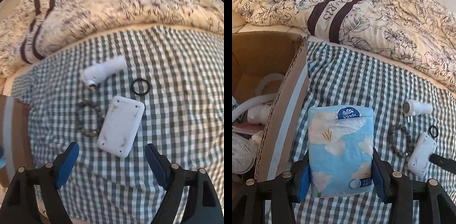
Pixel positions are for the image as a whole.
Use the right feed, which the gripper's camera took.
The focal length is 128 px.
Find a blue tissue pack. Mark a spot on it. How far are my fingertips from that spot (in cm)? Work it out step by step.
Where the fingertips would meet: pixel (343, 149), depth: about 13.1 cm
Blue tissue pack: pixel (340, 152), depth: about 9.6 cm
Forward = object depth - fingertip depth = 9.6 - 13.1 = -3.5 cm
Right of the fingertips: about -0.3 cm
Down from the fingertips: about -0.7 cm
Distance = sqrt(forward^2 + right^2 + down^2) = sqrt((-3.5)^2 + (-0.3)^2 + (-0.7)^2) = 3.6 cm
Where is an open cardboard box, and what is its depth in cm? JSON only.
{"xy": [280, 108], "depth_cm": 15.2}
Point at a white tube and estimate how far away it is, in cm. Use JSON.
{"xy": [236, 113], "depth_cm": 18.4}
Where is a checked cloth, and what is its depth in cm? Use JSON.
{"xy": [363, 83], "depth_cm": 32.2}
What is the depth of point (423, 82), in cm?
36.5
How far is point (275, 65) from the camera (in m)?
0.24
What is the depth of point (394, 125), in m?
0.29
